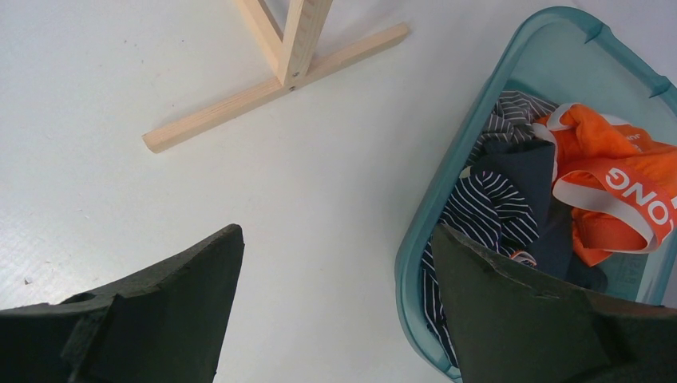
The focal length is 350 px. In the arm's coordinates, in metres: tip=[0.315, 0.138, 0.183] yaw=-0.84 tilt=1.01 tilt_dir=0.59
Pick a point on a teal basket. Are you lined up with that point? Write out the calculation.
Teal basket: at (565, 63)
Spot straight below the gripper: (296, 228)
Error right in the picture ≈ 0.283 m
Error up in the picture ≈ 0.175 m
Picture right, in the arm's axes = (cos(yaw), sin(yaw)) = (cos(-0.84), sin(-0.84)) = (0.667, -0.745)
Picture up, in the arm's axes = (-sin(yaw), cos(yaw)) = (0.745, 0.667)
Move = error right * picture right + error up * picture up = 0.283 * (0.667, -0.745) + 0.175 * (0.745, 0.667) = (0.319, -0.094) m
Target = tip + move = (0.315, 0.138) + (0.319, -0.094) = (0.634, 0.044) m
Distance to move = sqrt(0.319^2 + (-0.094)^2) = 0.333 m
Lined up (within 0.02 m)? 0.333 >= 0.02, so no
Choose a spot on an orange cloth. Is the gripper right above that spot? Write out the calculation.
Orange cloth: at (616, 167)
Spot straight below the gripper: (296, 228)
Error right in the picture ≈ 0.284 m
Error up in the picture ≈ 0.054 m
Picture right, in the arm's axes = (cos(yaw), sin(yaw)) = (cos(-0.84), sin(-0.84)) = (0.667, -0.745)
Picture up, in the arm's axes = (-sin(yaw), cos(yaw)) = (0.745, 0.667)
Move = error right * picture right + error up * picture up = 0.284 * (0.667, -0.745) + 0.054 * (0.745, 0.667) = (0.230, -0.176) m
Target = tip + move = (0.315, 0.138) + (0.230, -0.176) = (0.545, -0.038) m
Distance to move = sqrt(0.230^2 + (-0.176)^2) = 0.290 m
Lined up (within 0.02 m)? 0.290 >= 0.02, so no
